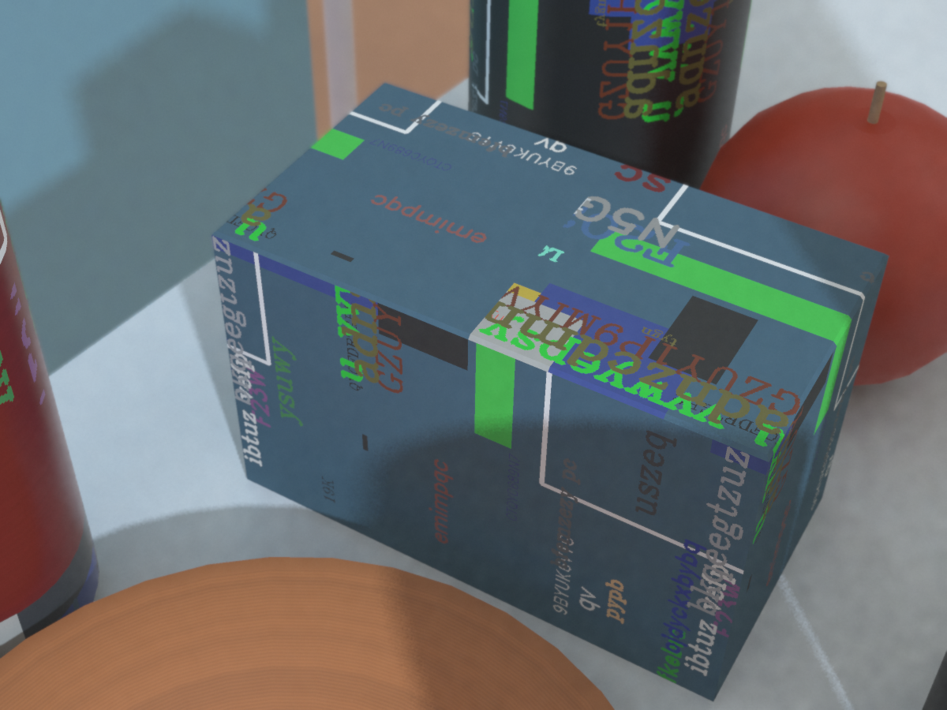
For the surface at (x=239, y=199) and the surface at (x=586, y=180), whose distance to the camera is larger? surface at (x=239, y=199)
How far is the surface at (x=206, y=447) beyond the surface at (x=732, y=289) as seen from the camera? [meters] 0.072
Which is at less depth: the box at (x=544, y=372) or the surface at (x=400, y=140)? box at (x=544, y=372)
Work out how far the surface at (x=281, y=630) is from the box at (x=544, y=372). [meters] 0.083
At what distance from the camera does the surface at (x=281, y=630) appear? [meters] 0.301
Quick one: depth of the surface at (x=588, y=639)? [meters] 0.315
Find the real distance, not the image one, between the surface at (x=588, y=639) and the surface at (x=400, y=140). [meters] 0.117
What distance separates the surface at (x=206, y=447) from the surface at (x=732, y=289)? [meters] 0.142
